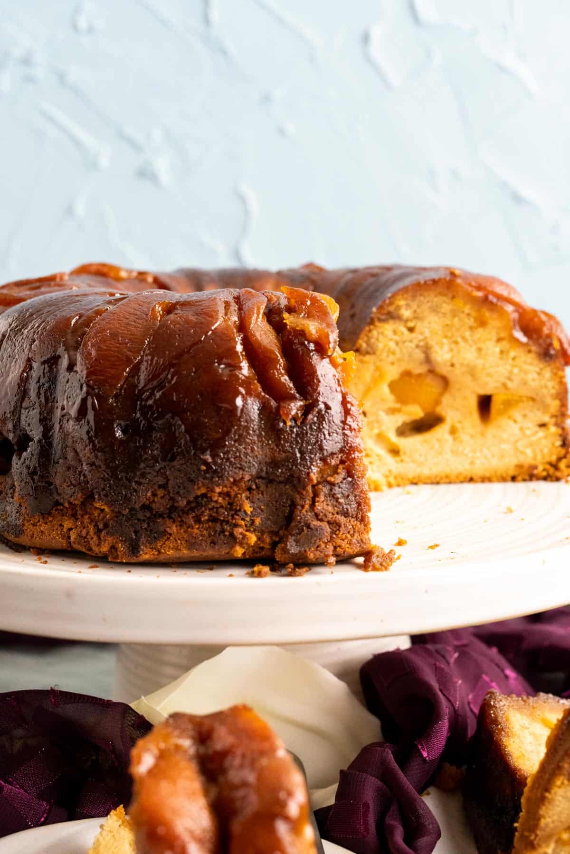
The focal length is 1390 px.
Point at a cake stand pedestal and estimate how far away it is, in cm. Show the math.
Position in the image: (185, 657)
Endpoints: (115, 670), (410, 642)
Span in pixels = √((410 − 115)² + (670 − 642)²) = 296 px
Actual span ≈ 10.8 cm
Depth = focal length × actual span / span in pixels = 1390 × 10.8 / 296 = 50.7 cm
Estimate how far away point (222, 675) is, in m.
0.46
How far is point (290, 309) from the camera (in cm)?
41.3
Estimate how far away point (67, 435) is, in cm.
40.9
